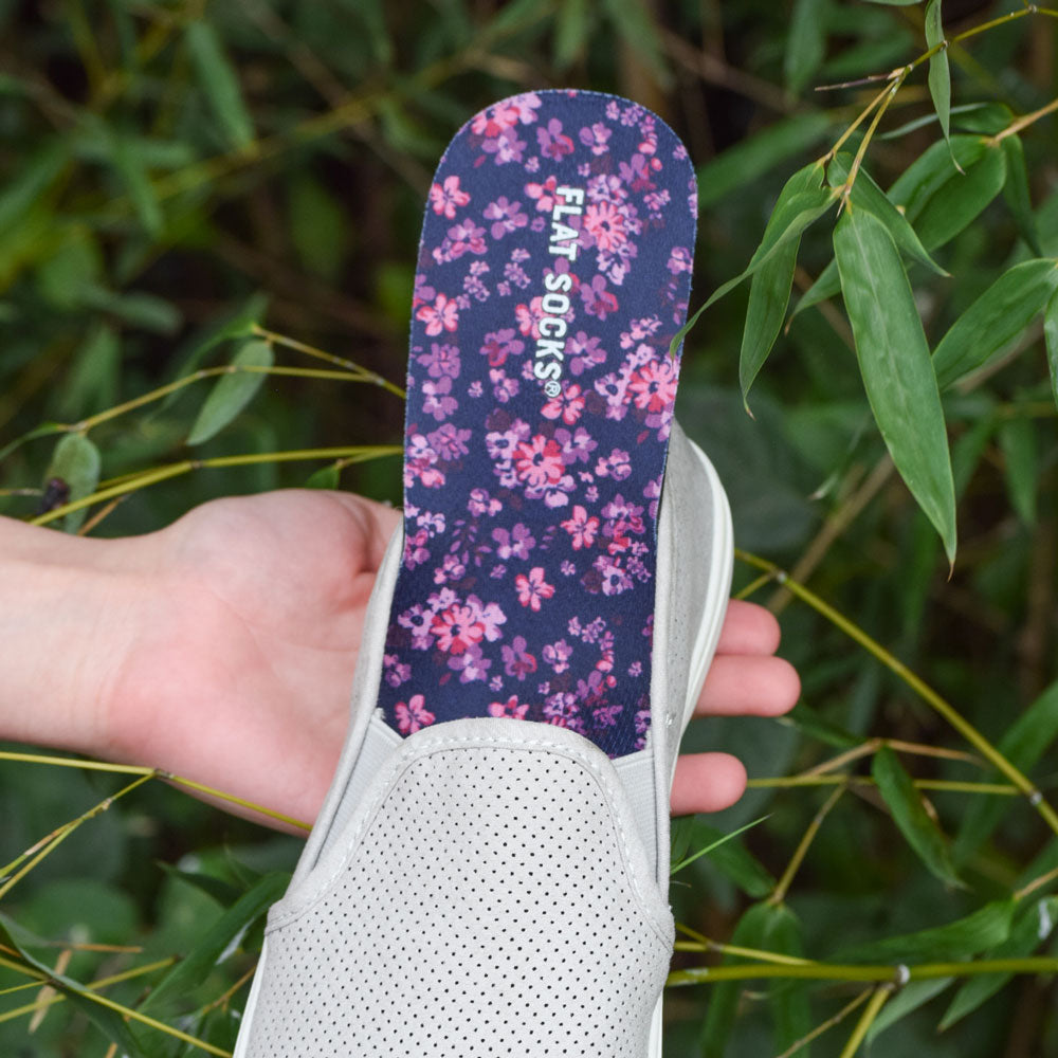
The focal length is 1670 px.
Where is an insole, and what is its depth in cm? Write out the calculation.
Pixel: (543, 419)
Opposite edges: (511, 715), (575, 91)
Apparent size = sqrt((575 - 511)**2 + (715 - 91)**2) = 627 px
True size ~ 16.3 cm
Depth = focal length * true size / apparent size = 1670 * 16.3 / 627 = 43.4 cm
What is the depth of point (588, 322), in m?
0.431
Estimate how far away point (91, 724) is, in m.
0.425
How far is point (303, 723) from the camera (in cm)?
43.5
